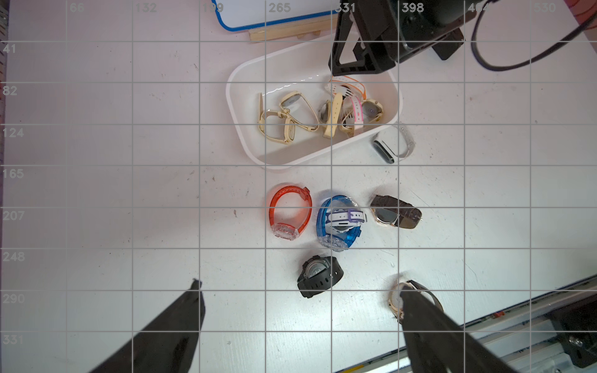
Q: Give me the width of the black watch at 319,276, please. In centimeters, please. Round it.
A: 6
